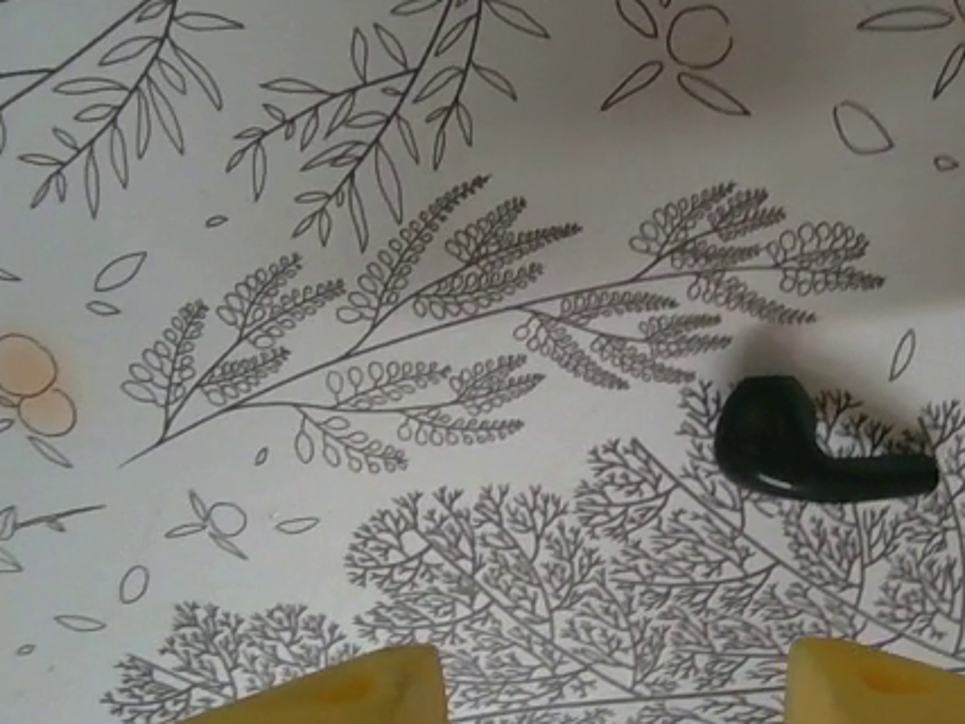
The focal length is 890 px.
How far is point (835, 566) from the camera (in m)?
0.134
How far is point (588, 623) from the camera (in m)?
0.138
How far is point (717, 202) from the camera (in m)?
0.118
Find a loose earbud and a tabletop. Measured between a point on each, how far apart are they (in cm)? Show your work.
Loose earbud: at (814, 449), depth ~ 11.7 cm
Tabletop: at (285, 75), depth ~ 11.5 cm
Gap across the image ~ 8.5 cm
Depth gap = 11.7 - 11.5 = 0.2 cm
Straight-line distance = sqrt(gap across the image**2 + depth gap**2) = sqrt(8.5**2 + 0.2**2) = 8.5 cm
